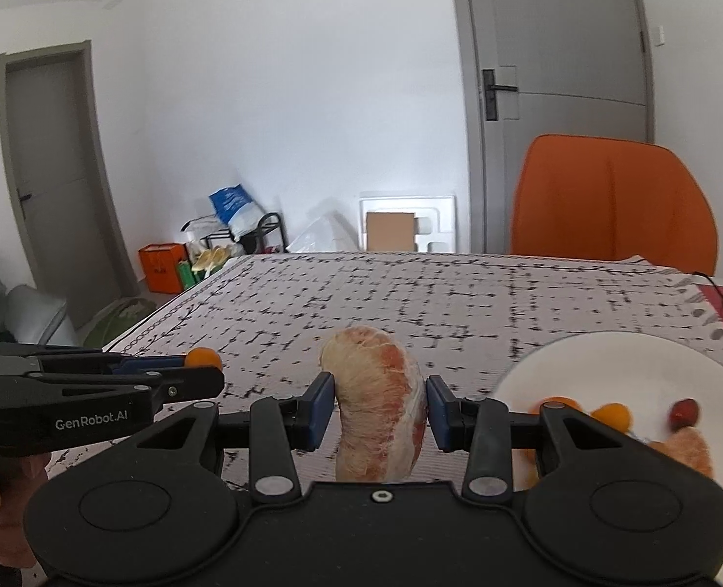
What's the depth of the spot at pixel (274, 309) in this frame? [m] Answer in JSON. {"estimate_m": 0.403}
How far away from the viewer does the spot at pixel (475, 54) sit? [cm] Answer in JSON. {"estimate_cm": 125.8}
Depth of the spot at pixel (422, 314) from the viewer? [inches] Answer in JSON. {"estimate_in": 13.8}
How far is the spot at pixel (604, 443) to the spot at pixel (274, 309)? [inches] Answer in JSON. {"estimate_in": 14.7}
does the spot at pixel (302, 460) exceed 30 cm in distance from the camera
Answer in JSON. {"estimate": false}
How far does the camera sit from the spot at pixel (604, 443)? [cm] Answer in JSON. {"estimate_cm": 6.4}
